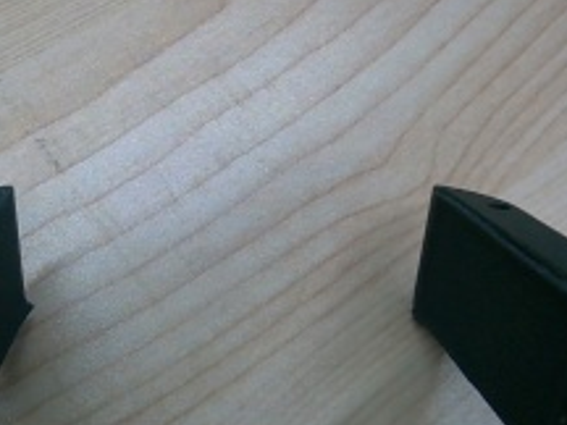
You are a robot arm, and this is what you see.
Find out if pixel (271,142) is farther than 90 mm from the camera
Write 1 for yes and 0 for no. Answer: 1
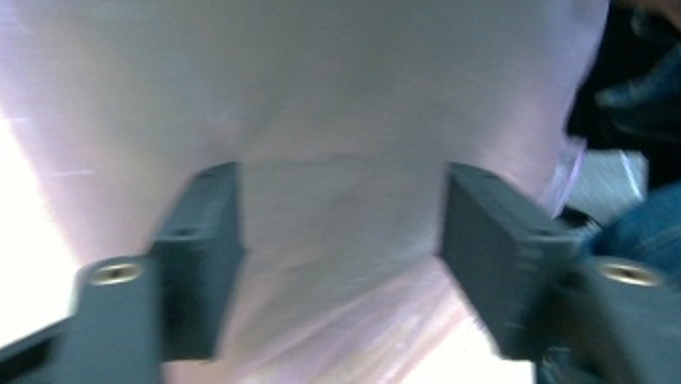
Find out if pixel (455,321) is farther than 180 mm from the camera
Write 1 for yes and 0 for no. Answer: 1
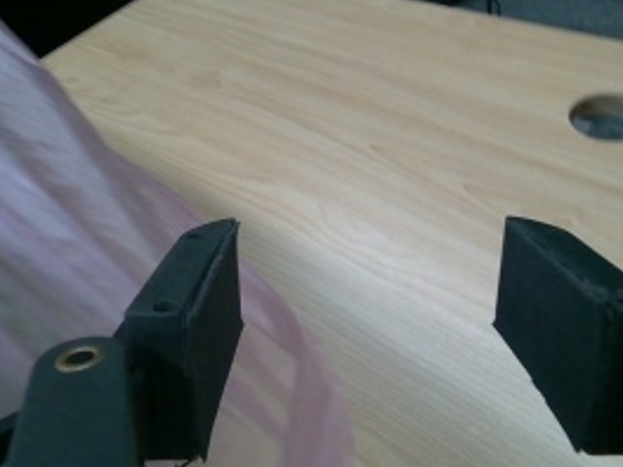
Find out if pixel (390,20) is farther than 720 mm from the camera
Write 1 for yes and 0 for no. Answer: 0
